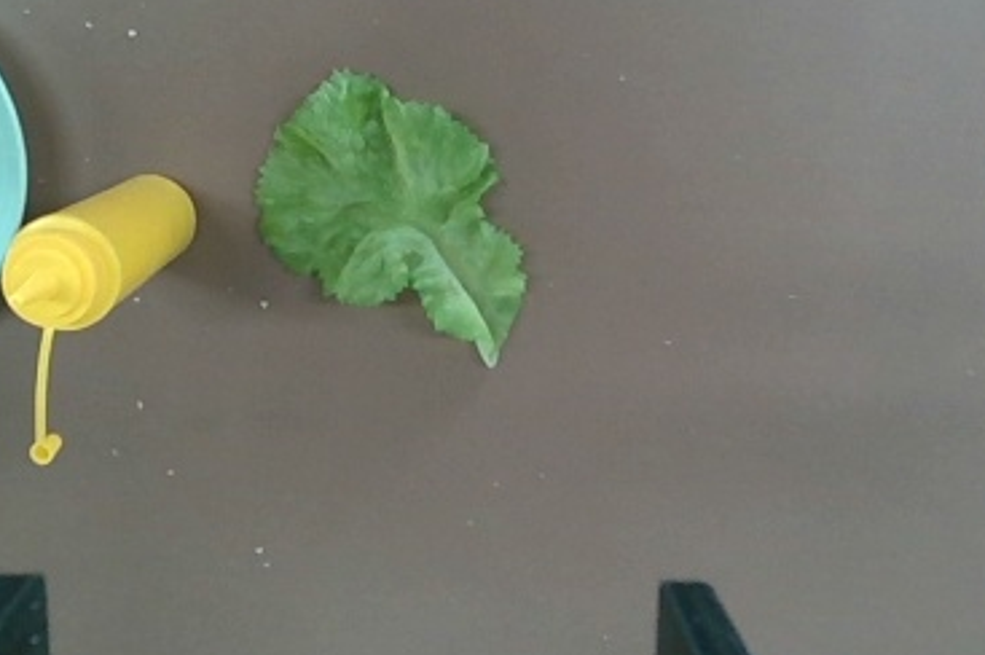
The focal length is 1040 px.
1. Would you say my fingertips are to the left of the yellow squeeze bottle? Format: JSON
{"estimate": false}
2. Imagine sliding the yellow squeeze bottle at (76, 261) to where the green lettuce leaf at (374, 181) is: how far left/right, up/down and forward/back does it go, by the camera's axes? (Unit: inches) Count right and up and forward as positive. Format: JSON
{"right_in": 4.3, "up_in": 1.5, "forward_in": 5.3}
